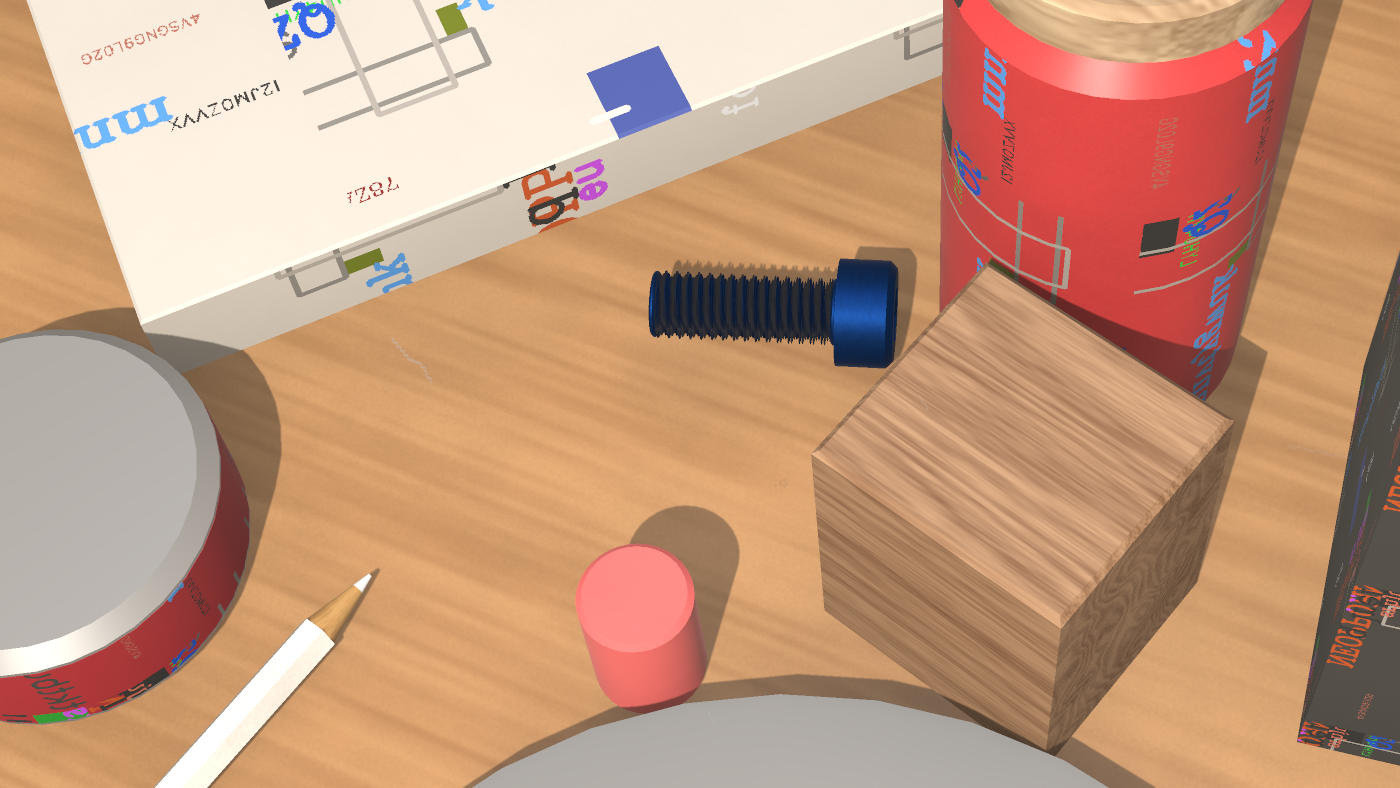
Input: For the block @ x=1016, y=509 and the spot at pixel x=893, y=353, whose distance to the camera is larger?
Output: The spot at pixel x=893, y=353 is deeper.
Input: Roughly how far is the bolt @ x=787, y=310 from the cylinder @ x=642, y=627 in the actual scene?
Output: approx 9.2 cm
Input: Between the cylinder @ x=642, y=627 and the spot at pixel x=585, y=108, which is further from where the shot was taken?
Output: The farther one is the spot at pixel x=585, y=108.
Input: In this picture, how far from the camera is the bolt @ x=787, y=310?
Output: I'd say 53.6 cm.
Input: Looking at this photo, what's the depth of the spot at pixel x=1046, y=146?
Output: Close to 43.6 cm.
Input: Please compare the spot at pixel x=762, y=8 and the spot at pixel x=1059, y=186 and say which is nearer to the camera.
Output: That's the spot at pixel x=1059, y=186.
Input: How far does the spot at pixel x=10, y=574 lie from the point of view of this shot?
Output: It's roughly 49.9 cm from the lens.
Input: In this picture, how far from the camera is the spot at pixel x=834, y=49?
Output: Looks like 56.3 cm.
